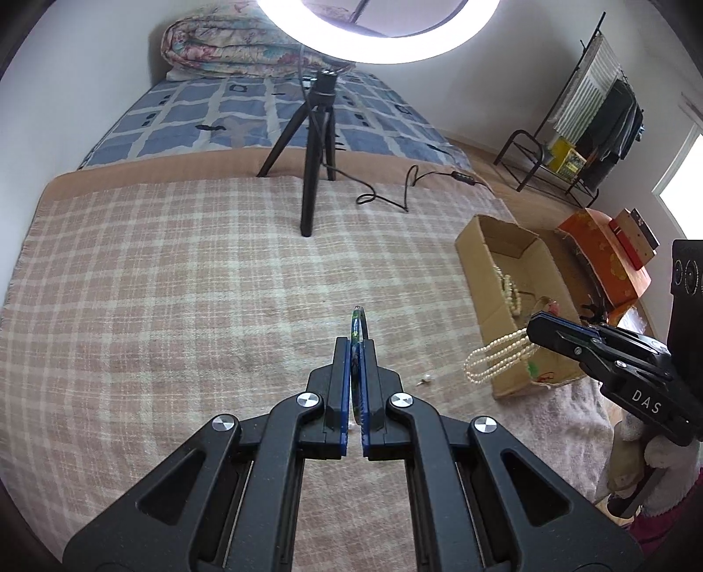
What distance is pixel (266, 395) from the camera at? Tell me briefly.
The estimated depth of pixel (266, 395) from the camera is 213 mm.
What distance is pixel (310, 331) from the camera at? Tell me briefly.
The estimated depth of pixel (310, 331) from the camera is 260 mm.
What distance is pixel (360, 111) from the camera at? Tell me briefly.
The estimated depth of pixel (360, 111) from the camera is 706 mm.
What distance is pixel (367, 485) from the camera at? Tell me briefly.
The estimated depth of pixel (367, 485) from the camera is 187 mm.
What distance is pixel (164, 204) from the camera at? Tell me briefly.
The estimated depth of pixel (164, 204) from the camera is 293 mm.
